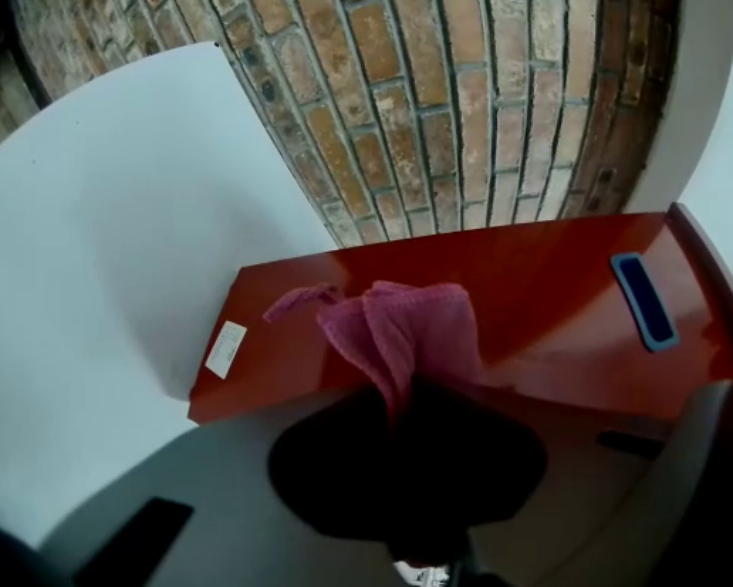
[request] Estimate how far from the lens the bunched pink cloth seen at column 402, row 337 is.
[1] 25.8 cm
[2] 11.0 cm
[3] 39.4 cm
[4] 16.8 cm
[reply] 2
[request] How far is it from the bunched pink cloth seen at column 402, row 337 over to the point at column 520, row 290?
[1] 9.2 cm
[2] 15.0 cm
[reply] 1
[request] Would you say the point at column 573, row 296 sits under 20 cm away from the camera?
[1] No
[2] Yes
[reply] 2
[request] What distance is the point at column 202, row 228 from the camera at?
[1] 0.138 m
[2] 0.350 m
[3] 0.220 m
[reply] 3
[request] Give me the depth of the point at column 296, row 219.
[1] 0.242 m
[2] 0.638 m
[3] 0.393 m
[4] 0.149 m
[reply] 3
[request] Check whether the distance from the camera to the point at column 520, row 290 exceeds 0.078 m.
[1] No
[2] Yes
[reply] 2
